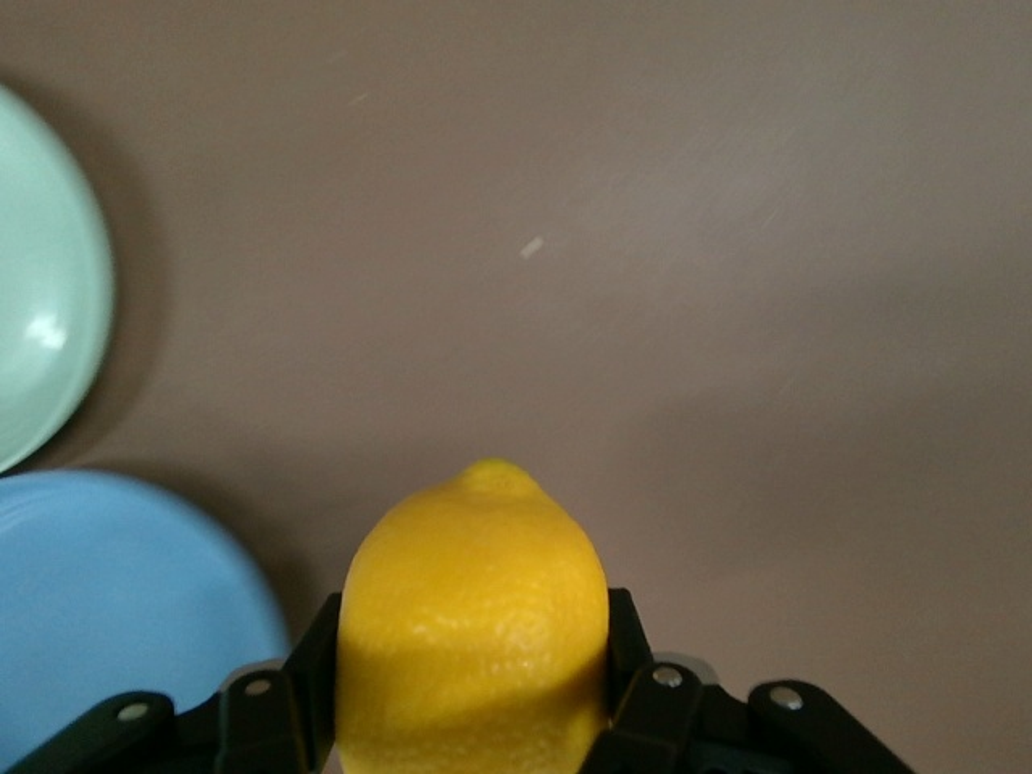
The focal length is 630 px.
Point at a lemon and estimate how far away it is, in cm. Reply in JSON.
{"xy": [474, 611], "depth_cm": 11.3}
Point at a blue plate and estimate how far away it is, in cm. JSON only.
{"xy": [126, 592], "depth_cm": 30.1}
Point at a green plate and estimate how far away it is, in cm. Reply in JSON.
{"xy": [55, 250], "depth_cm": 29.3}
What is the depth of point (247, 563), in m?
0.299
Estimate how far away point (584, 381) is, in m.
0.308
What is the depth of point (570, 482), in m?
0.312
